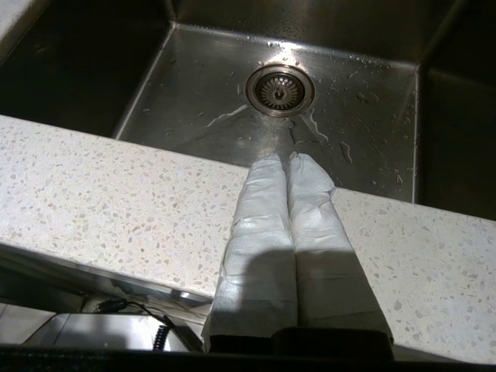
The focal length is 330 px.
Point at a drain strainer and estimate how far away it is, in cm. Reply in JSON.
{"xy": [280, 86], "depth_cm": 61.3}
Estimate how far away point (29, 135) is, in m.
0.274
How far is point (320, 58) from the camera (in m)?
0.640
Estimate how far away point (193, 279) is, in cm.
22.8
